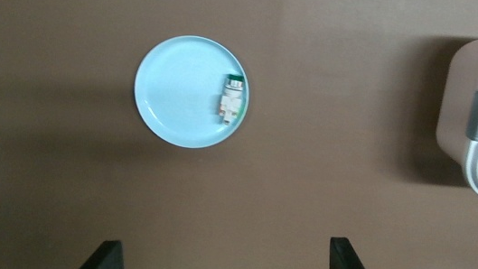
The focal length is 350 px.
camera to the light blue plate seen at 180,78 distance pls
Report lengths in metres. Depth: 0.579m.
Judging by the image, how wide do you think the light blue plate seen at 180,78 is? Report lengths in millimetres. 188mm or so.
